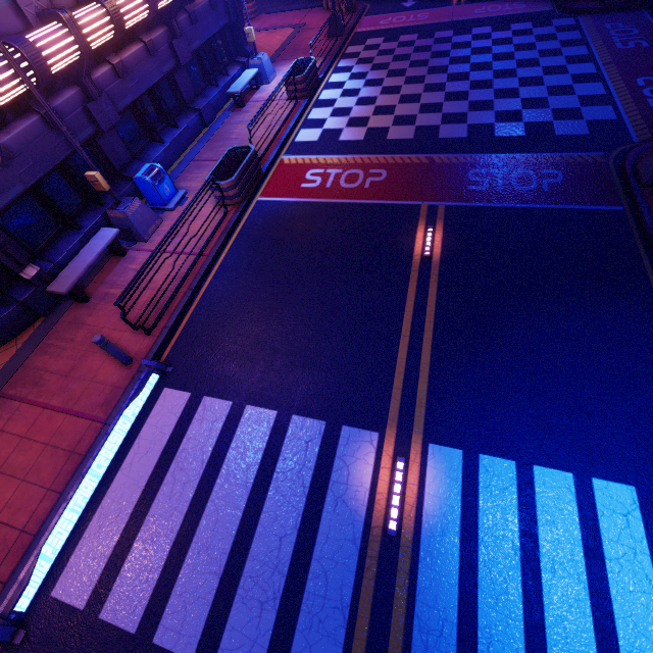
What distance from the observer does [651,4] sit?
15.1 meters

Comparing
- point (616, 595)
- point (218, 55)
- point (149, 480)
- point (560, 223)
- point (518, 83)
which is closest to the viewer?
point (616, 595)

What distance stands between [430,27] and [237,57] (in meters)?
10.7

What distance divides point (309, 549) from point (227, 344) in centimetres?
459

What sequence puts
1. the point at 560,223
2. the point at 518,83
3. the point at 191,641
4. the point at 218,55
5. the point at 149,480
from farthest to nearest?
the point at 218,55 → the point at 518,83 → the point at 560,223 → the point at 149,480 → the point at 191,641

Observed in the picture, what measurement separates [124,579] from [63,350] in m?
5.63

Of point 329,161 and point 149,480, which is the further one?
point 329,161

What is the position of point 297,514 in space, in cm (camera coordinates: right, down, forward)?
(-50, 321, 557)

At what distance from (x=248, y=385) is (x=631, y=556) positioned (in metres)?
6.83

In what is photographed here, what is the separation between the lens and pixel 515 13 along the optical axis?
679 inches

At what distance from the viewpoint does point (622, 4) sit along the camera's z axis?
1532 centimetres

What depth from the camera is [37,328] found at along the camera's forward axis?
8.81 meters

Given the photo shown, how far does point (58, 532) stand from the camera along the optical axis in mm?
5855

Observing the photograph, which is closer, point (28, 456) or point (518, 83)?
point (28, 456)

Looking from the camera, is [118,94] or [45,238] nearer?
[45,238]

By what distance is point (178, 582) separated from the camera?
529 centimetres

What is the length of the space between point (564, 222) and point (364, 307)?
570cm

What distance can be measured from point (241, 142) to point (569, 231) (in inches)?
469

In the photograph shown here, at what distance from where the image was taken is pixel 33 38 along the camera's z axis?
752cm

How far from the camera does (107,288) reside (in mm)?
9344

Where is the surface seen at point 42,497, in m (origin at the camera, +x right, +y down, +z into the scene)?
(-5.40, 3.25, 6.20)

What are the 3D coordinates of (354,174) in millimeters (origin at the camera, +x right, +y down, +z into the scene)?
(949, -5126, 11047)

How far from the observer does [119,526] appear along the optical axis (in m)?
5.88
